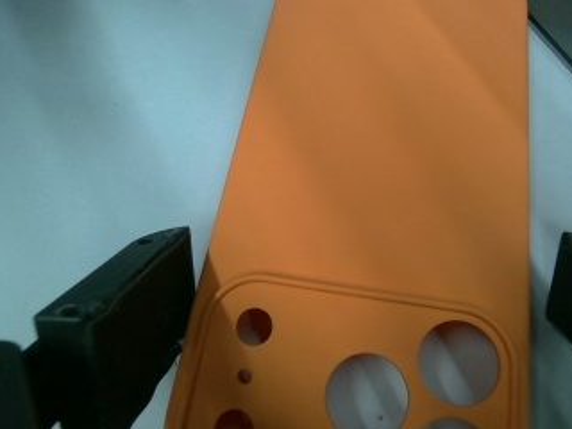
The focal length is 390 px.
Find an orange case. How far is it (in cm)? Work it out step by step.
Location: (367, 249)
Opposite edges: (218, 214), (526, 214)
Apparent span = 526 - 218 = 308 px
True span ~ 7.4 cm
Distance from the camera = focal length * true span / apparent span = 390 * 7.4 / 308 = 9.4 cm
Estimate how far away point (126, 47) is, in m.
0.126
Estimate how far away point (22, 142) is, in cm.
11.5
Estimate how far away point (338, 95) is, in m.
0.105
